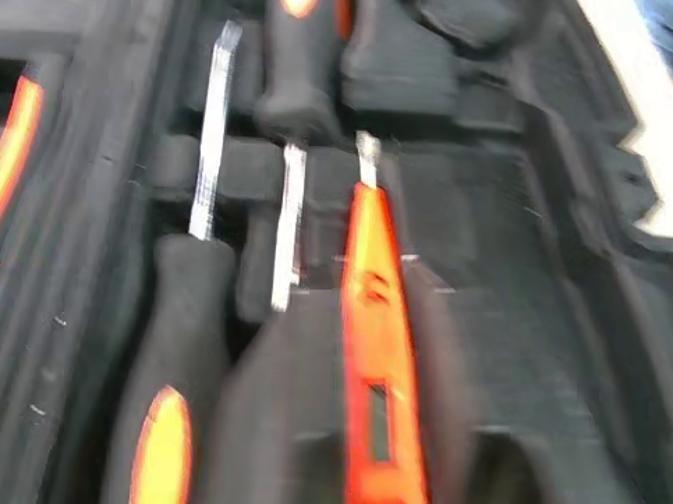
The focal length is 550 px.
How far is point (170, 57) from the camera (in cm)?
16.1
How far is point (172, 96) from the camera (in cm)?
15.3
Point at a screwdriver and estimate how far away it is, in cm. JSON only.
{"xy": [308, 14], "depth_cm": 17.1}
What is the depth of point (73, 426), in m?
0.10
